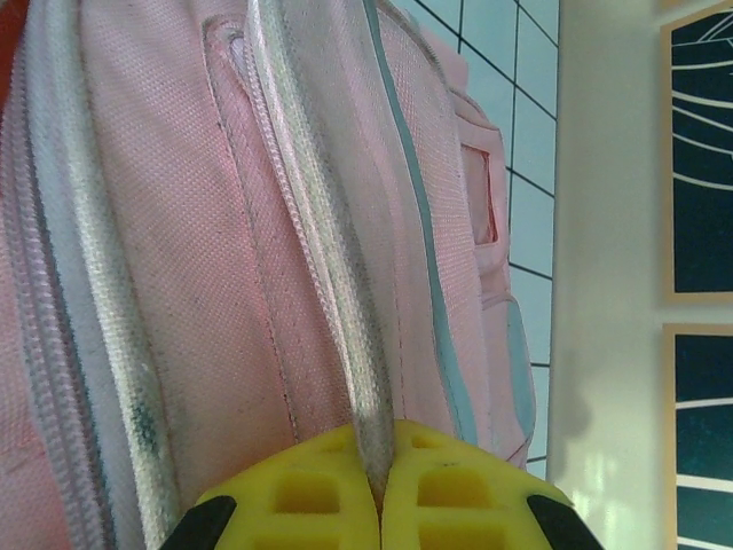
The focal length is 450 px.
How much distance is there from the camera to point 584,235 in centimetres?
54.6

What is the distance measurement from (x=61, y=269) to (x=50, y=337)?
0.46 inches

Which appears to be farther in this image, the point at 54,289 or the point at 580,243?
the point at 580,243

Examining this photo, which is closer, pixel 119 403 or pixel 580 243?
pixel 119 403

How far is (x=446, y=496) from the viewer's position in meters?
0.071

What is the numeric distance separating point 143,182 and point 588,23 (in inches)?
26.76

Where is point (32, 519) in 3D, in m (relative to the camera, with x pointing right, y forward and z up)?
(-0.055, 0.074, -0.039)

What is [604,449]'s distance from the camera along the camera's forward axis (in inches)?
19.37

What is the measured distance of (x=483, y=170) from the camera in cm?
33.8

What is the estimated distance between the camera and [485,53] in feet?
1.487

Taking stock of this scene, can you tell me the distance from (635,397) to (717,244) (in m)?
0.176

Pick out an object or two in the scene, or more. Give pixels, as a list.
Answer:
- backpack (345,229)

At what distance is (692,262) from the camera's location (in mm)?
464

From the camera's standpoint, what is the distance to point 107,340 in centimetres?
7.7

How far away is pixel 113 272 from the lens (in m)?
0.079

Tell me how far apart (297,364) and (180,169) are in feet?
0.156

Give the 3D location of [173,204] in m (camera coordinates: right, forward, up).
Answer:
(-0.038, 0.090, 0.015)

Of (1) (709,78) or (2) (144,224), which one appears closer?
(2) (144,224)
